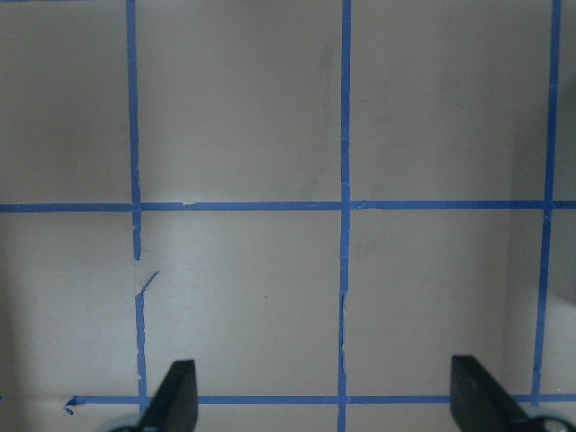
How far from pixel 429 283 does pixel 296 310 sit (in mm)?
164

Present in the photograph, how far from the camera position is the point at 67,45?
47.1 centimetres

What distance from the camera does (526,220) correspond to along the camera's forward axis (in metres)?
0.492

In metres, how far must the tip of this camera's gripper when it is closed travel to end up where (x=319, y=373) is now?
0.379

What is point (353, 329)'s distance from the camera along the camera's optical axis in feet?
1.660

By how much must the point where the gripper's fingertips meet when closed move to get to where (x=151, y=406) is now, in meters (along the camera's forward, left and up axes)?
(-0.045, 0.050, 0.007)

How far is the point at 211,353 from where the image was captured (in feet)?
1.671

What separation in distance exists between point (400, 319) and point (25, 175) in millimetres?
477

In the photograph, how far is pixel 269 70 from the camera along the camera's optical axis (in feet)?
1.557

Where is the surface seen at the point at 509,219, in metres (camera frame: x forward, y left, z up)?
(0.492, -0.256, -0.007)

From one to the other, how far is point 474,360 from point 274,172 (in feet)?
1.213

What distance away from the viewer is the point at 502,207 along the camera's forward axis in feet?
1.610

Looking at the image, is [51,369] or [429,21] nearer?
[429,21]

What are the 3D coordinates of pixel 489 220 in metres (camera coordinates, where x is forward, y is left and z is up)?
(0.492, -0.232, -0.008)

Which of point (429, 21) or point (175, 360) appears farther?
point (175, 360)

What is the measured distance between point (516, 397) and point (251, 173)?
0.428m

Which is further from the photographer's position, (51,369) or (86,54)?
(51,369)

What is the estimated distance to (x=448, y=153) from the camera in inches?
19.06

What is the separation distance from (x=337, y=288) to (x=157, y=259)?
0.720ft

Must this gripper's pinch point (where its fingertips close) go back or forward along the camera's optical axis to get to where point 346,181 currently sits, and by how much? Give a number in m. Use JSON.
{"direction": "forward", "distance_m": 0.328}

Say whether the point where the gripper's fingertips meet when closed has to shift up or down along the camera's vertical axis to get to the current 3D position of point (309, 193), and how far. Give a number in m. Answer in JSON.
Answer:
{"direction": "up", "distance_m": 0.084}

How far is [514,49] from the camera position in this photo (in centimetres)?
47.2

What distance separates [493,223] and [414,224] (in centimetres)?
9.4

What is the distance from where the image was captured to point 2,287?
0.501 m

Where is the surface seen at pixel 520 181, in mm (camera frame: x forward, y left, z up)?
(487, -267, 37)
